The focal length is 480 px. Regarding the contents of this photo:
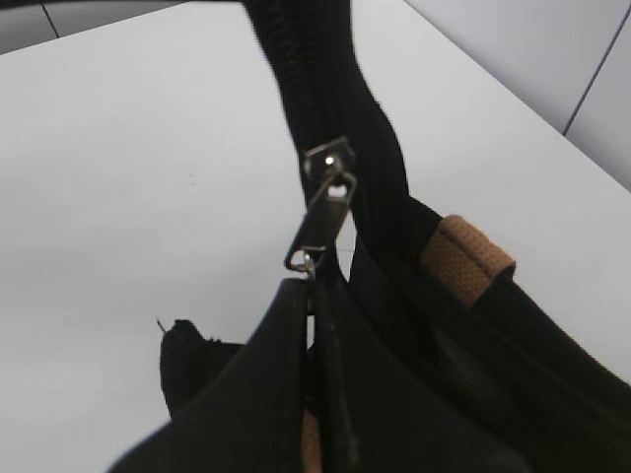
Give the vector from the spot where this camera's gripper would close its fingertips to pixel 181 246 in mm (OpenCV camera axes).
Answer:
(-101, -4, 242)

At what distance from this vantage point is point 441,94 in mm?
451

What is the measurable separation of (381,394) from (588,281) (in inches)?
12.17

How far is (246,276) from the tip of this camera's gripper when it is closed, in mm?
230

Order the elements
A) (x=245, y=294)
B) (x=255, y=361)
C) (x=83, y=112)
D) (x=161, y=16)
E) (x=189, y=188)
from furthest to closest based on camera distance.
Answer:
(x=161, y=16)
(x=83, y=112)
(x=189, y=188)
(x=245, y=294)
(x=255, y=361)

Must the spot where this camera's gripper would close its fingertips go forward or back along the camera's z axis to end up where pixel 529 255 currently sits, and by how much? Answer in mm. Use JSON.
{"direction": "forward", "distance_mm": 221}

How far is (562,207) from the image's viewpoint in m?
0.37

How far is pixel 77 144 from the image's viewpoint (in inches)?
17.13

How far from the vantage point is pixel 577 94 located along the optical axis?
1.452 feet

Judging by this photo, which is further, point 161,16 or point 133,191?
point 161,16

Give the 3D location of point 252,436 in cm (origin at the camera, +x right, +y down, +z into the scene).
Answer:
(-0.8, 2.7, 6.1)

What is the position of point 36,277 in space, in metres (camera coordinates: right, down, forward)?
(-0.204, 0.043, 0.354)

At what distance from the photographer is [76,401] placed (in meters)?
0.30

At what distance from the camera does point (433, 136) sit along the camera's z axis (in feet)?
1.38

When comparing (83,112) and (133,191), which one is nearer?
(133,191)

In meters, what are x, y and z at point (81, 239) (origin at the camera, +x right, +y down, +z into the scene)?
(-0.181, 0.016, 0.372)

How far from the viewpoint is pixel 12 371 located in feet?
1.02

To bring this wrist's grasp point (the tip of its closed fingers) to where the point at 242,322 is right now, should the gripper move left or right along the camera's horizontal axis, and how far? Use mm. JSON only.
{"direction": "left", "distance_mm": 49}

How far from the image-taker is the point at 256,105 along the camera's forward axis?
1.484ft

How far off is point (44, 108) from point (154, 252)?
219 mm

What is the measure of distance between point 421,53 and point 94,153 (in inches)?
12.81

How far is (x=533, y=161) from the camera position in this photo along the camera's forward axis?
1.303ft

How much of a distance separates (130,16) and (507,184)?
46.4 centimetres

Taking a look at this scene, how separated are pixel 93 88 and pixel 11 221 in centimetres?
16.3

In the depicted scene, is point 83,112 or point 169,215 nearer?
point 169,215

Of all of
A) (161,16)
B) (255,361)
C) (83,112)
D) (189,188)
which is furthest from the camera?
(161,16)

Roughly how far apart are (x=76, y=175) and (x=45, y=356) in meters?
0.16
